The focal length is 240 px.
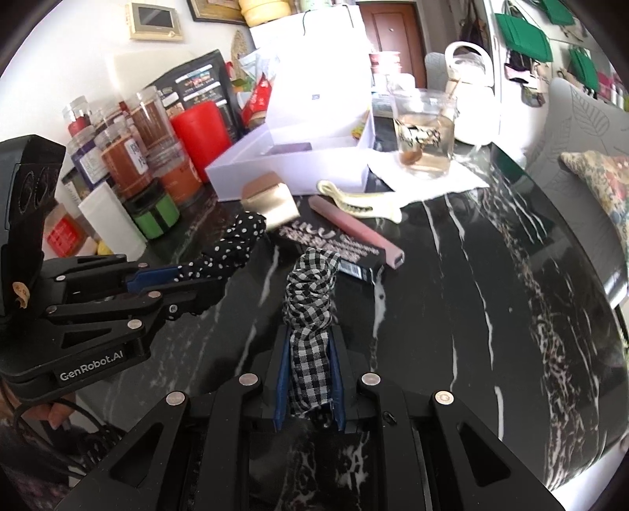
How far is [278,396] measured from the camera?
73 millimetres

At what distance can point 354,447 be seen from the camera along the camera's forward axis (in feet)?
0.37

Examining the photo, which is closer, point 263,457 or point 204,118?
point 263,457

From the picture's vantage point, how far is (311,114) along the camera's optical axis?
40.9 centimetres

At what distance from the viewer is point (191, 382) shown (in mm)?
161

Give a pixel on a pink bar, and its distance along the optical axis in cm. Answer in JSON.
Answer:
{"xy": [354, 232], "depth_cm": 21.7}

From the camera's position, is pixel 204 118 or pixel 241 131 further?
pixel 241 131

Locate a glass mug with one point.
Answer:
[425,134]

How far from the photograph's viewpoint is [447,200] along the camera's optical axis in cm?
23.6

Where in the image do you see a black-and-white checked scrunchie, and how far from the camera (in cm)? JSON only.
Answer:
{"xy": [311, 291], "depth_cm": 11.7}

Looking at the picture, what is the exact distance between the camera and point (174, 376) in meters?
0.17

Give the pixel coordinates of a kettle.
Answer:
(470,79)

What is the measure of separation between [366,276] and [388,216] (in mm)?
83

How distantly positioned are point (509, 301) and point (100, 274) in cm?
29.2

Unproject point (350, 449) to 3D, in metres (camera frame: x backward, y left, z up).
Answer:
(-0.111, -0.024, -0.106)

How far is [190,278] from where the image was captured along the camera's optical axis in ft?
0.47

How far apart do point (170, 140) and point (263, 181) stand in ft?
0.76

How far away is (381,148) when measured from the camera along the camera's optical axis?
0.36 meters

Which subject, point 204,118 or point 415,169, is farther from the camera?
point 204,118

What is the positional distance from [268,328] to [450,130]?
0.943 ft

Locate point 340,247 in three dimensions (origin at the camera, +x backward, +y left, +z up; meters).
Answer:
(-0.195, -0.025, 0.017)
